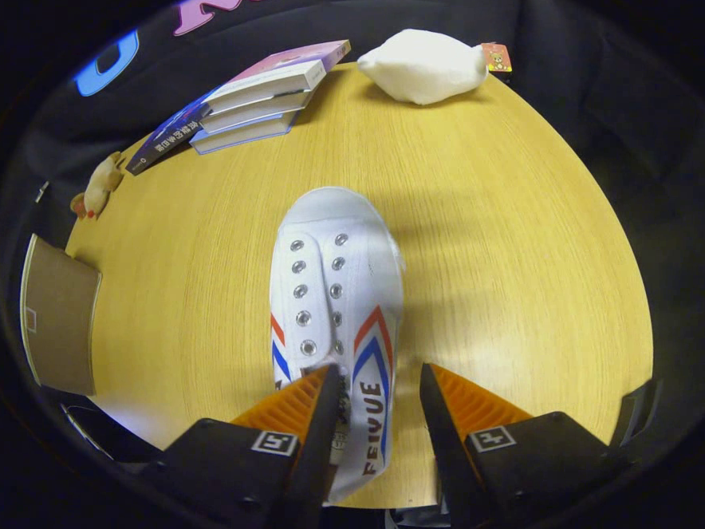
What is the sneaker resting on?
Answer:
The sneaker is resting on a wood-look tabletop.
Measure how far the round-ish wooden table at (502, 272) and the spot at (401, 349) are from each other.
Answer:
The round-ish wooden table at (502, 272) and the spot at (401, 349) are 10.3 cm apart.
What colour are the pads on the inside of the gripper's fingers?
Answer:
The pads on the gripper's fingers are orange.
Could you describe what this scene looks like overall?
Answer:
A gripper with two fingers reaches over a light wood-look surface where a single laceless sneaker lies. Further back are some books, a pale rounded object and a small plush-like figure, with a brown box-like item at the left edge. Dark fabric surrounds the surface, with parts of large colourful letters showing at the top.
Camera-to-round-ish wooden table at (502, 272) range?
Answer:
The round-ish wooden table at (502, 272) is at a depth of 17.9 cm.
